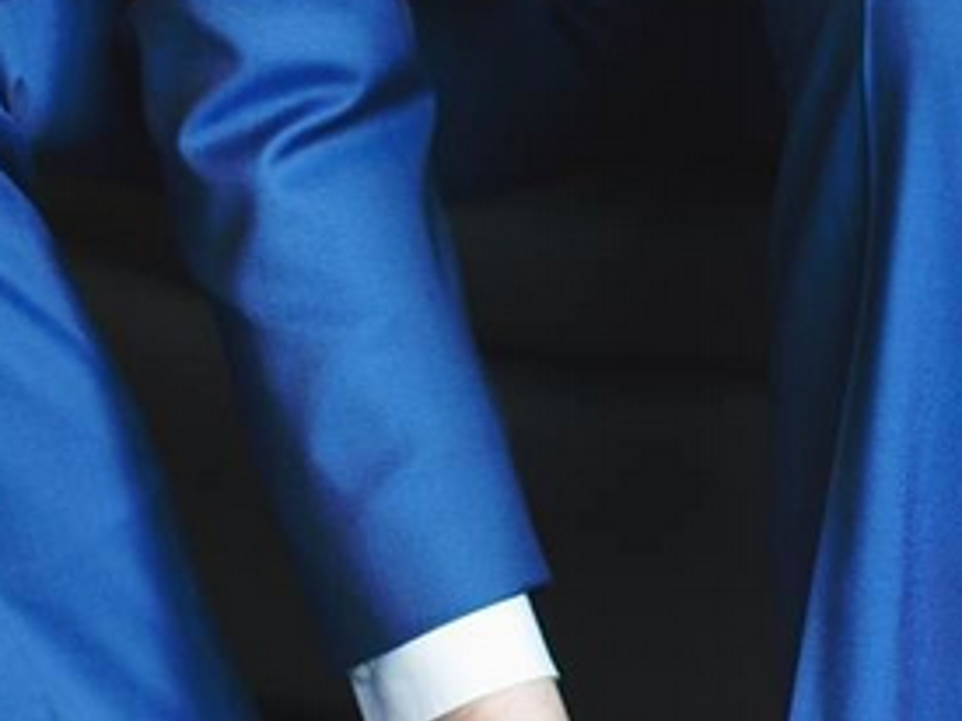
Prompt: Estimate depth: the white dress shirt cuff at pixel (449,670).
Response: 1.5 meters

